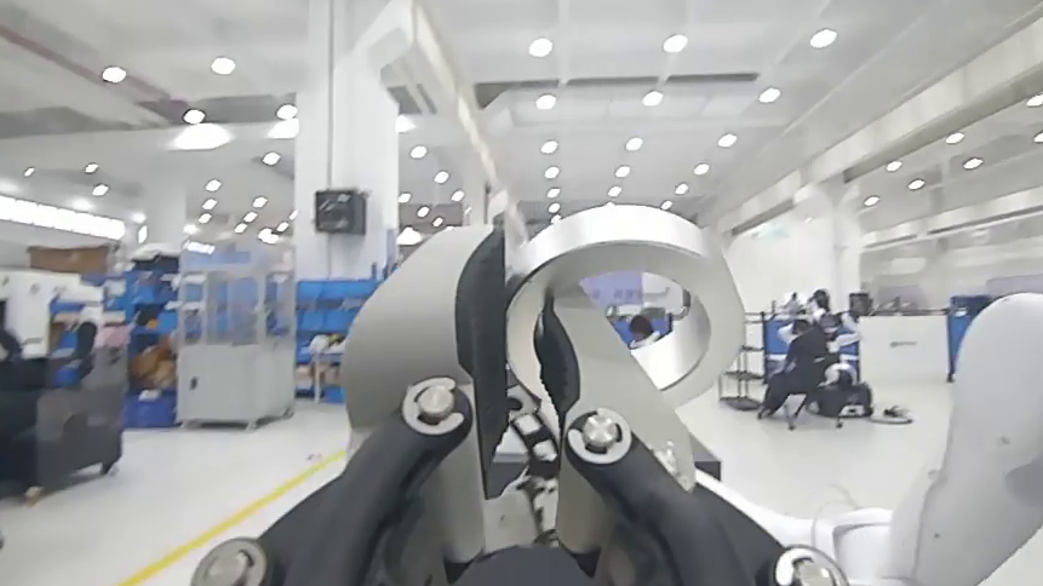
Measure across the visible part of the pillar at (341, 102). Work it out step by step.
Physical size: about 109.7 cm
Edge pixels: (297, 102), (396, 104)
Size in the image = sqrt((396 - 297)^2 + (104 - 102)^2) = 99 px
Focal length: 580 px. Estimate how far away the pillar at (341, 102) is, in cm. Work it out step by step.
Depth = focal length * physical size / size in the image = 580 * 109.7 / 99 = 642.7 cm
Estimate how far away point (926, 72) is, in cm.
720.5
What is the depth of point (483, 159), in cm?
887.6
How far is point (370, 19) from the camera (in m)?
6.172
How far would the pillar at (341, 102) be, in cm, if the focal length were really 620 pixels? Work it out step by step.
Depth = focal length * physical size / size in the image = 620 * 109.7 / 99 = 687.0 cm
